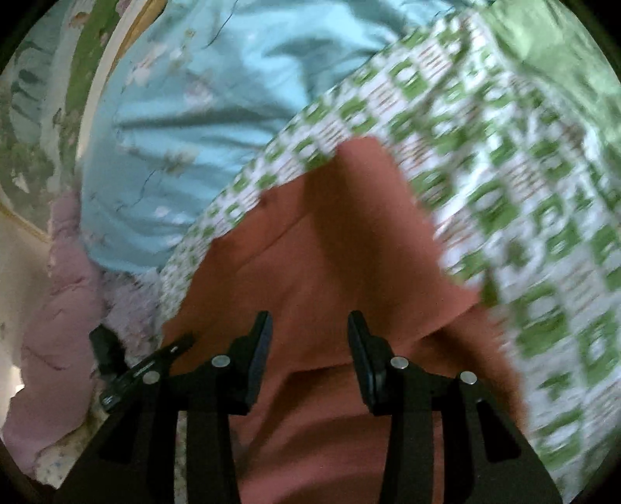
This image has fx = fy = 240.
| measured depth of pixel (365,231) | 21 cm |
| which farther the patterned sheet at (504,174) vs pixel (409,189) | pixel (409,189) |
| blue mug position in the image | not visible |
